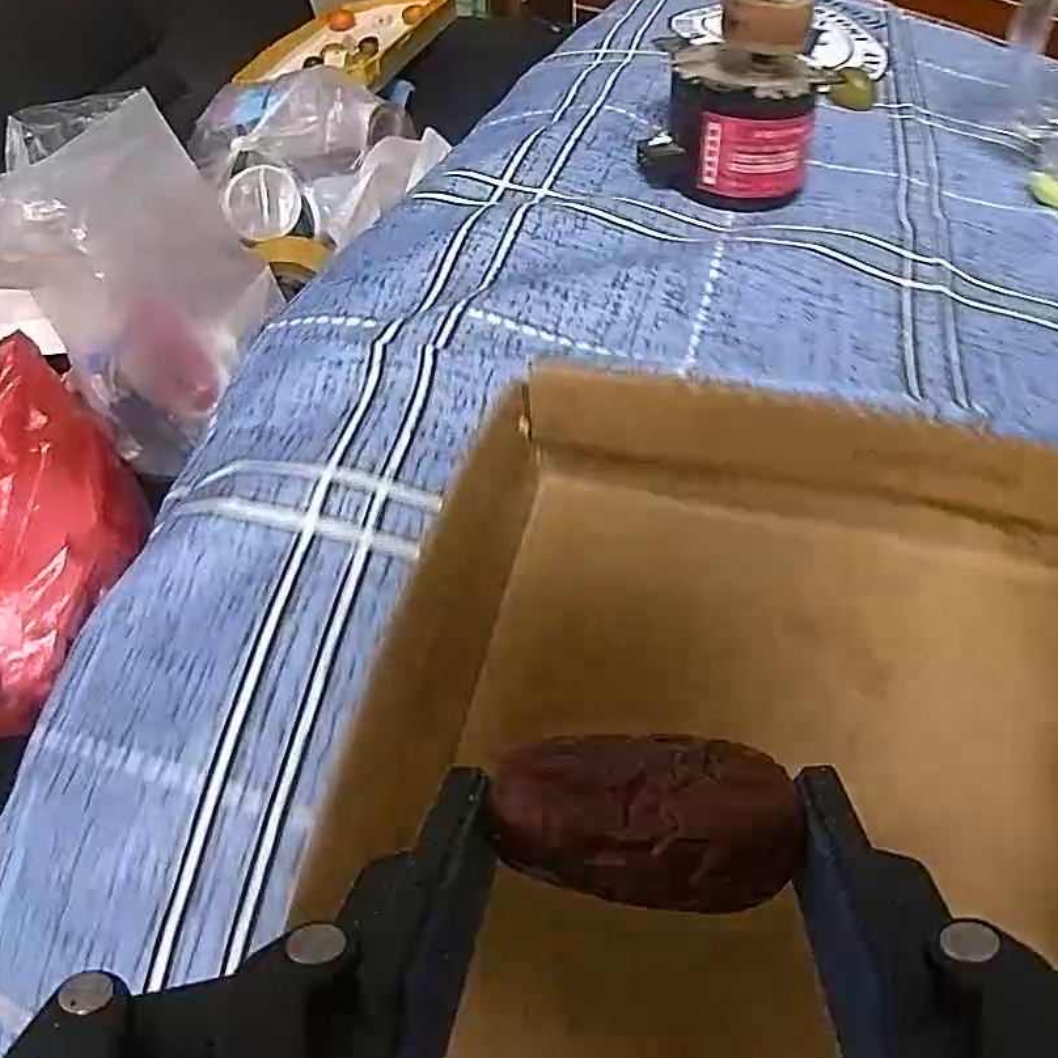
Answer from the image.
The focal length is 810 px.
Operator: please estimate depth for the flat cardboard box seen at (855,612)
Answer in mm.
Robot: That's 192 mm.
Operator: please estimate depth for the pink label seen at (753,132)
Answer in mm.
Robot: That's 259 mm.
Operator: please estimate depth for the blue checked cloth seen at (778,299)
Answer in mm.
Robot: That's 252 mm.
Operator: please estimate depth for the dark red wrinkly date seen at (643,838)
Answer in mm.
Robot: That's 101 mm.
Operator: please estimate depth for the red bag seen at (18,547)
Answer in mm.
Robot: That's 401 mm.
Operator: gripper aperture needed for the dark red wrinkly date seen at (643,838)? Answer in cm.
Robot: Close to 2.5 cm.
